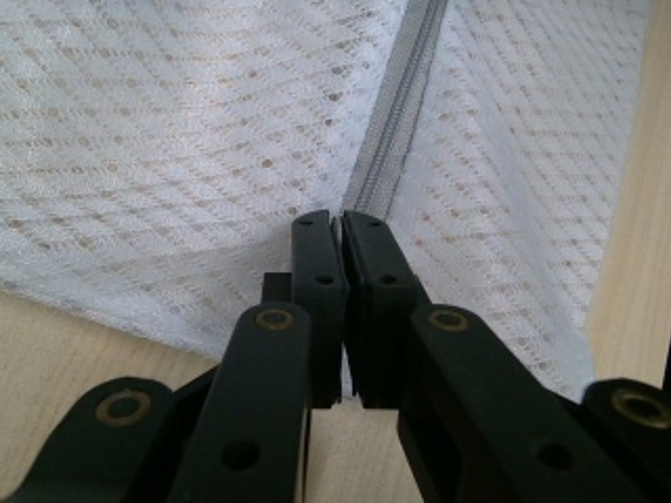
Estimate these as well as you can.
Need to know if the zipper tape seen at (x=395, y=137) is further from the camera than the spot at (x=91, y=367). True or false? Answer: true
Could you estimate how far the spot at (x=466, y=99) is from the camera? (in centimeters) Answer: I'd say 12.9 centimeters.
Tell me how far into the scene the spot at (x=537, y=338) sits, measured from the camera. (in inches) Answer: About 5.1 inches.
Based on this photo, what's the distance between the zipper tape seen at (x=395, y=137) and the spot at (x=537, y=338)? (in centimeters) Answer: Best guess: 6.7 centimeters.
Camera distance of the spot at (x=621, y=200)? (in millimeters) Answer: It's 149 millimeters away.
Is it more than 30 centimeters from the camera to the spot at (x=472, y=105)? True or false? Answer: false
